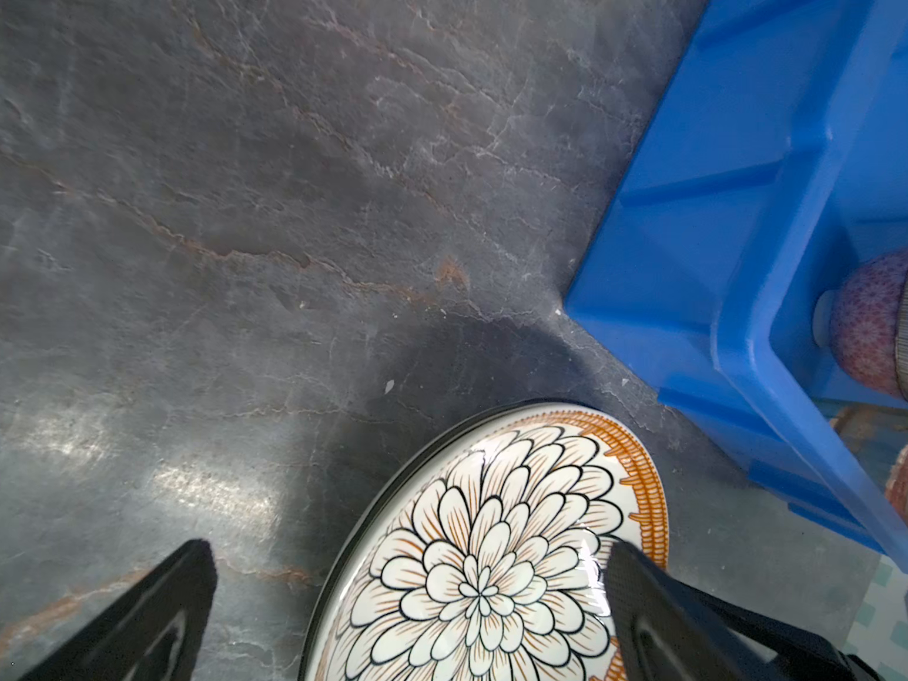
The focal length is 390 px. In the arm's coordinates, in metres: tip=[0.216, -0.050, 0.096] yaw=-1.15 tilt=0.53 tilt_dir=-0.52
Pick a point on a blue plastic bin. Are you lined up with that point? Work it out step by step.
Blue plastic bin: pixel (796, 167)
Spot straight below the gripper: (313, 432)
Gap right in the picture ≈ 0.151 m
Gap up in the picture ≈ 0.099 m
Picture right, in the arm's axes = (cos(yaw), sin(yaw)) = (cos(-1.15), sin(-1.15)) = (0.408, -0.913)
Picture up, in the arm's axes = (-sin(yaw), cos(yaw)) = (0.913, 0.408)
Move = gap right × picture right + gap up × picture up = 0.151 × (0.408, -0.913) + 0.099 × (0.913, 0.408) = (0.152, -0.097) m
Goal = tip + move = (0.216, -0.050) + (0.152, -0.097) = (0.368, -0.147) m
Length of the move = √(0.152² + (-0.097)²) = 0.180 m
Lined up (within 0.02 m)? 0.180 ≥ 0.02, so no
